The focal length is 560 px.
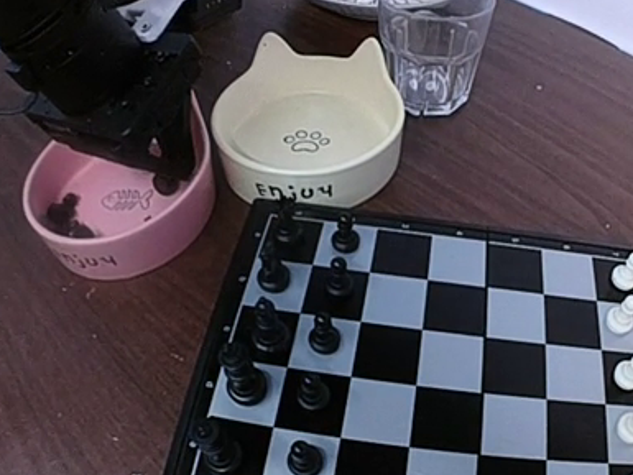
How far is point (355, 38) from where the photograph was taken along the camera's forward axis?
1.603 ft

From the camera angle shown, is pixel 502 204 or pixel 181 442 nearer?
pixel 181 442

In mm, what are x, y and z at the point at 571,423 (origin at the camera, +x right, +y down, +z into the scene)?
(120, 89, 236)

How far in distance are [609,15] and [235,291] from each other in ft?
1.543

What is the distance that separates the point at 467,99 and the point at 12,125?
1.285 ft

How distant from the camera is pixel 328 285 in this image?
0.956ft

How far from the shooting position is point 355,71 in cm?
39.1

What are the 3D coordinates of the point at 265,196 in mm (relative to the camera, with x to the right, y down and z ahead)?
(-31, -25, 343)

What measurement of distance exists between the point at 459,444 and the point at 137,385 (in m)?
0.170

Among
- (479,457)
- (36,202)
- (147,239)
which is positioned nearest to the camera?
(479,457)

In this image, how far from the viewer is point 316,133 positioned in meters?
0.387

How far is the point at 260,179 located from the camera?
33.4cm

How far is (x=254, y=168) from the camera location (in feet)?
1.081

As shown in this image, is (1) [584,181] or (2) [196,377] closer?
(2) [196,377]

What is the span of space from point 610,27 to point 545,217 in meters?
0.304

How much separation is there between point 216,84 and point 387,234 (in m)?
0.223

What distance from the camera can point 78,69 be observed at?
0.245 meters

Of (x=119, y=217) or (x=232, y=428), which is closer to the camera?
(x=232, y=428)

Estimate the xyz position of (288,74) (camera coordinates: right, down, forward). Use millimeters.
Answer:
(-23, -121, 406)

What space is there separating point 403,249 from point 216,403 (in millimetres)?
133

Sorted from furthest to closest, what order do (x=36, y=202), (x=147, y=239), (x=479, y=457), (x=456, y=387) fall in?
1. (x=36, y=202)
2. (x=147, y=239)
3. (x=456, y=387)
4. (x=479, y=457)

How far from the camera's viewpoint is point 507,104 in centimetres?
41.8

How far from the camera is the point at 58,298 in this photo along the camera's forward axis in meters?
0.324
